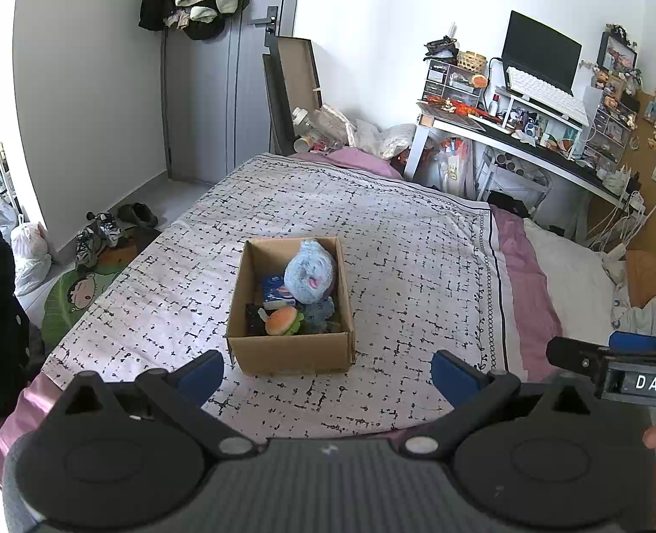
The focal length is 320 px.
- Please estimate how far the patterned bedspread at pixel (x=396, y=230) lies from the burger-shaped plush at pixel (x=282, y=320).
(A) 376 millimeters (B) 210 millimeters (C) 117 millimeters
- (A) 376 millimeters
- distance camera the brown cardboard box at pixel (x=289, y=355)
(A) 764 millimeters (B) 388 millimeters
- (B) 388 millimeters
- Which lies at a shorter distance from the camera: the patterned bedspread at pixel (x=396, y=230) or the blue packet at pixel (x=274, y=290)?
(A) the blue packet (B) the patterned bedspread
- (A) the blue packet
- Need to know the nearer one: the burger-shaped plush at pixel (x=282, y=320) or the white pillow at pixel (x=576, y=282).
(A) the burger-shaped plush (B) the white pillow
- (A) the burger-shaped plush
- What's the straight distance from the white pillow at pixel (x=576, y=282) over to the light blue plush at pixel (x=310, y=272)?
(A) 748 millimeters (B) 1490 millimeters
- (A) 748 millimeters
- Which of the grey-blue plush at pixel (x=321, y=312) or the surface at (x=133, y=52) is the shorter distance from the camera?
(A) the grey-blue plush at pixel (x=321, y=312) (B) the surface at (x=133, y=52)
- (A) the grey-blue plush at pixel (x=321, y=312)
